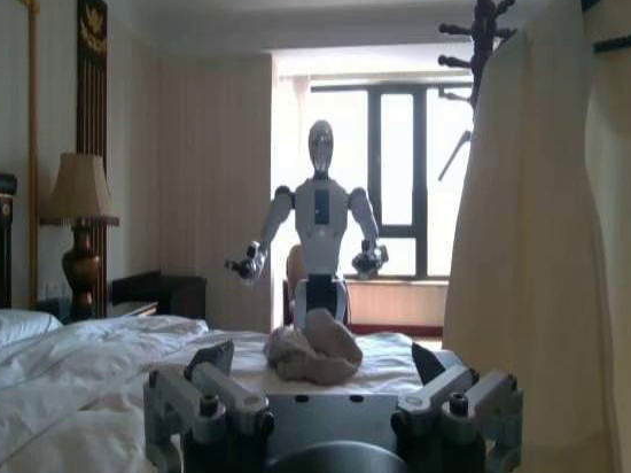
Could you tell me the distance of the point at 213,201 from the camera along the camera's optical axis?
12.142 feet

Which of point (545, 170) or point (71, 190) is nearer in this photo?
point (545, 170)

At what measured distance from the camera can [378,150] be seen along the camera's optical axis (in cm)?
480.1

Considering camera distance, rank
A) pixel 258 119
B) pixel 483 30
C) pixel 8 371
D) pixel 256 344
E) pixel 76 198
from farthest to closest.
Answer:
pixel 258 119 → pixel 76 198 → pixel 256 344 → pixel 483 30 → pixel 8 371

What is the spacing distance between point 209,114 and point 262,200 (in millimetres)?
852

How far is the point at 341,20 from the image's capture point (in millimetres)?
3514

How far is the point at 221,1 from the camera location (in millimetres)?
3276

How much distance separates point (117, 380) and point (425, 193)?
4250mm

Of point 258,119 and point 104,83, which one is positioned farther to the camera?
point 258,119

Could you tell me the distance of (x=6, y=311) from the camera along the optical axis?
5.469 ft

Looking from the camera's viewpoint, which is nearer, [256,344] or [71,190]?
[256,344]

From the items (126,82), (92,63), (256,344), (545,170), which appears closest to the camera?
(545,170)

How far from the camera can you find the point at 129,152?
3166 millimetres

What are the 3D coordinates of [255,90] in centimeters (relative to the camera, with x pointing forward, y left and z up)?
(369.7, 61.0, 110.0)

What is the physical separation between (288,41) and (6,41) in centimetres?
223.5

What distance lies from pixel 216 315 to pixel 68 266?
1582mm

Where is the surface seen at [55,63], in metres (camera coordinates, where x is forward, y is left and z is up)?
(2.287, 1.667, 0.829)

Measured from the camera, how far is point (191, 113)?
370.8 centimetres

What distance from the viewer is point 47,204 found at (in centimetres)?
216.9

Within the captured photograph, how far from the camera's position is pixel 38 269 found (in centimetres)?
216.4

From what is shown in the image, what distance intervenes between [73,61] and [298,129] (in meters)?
2.586

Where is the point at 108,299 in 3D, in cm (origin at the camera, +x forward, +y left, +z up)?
(283.0, 161.8, -36.6)

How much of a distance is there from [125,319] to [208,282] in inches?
76.15
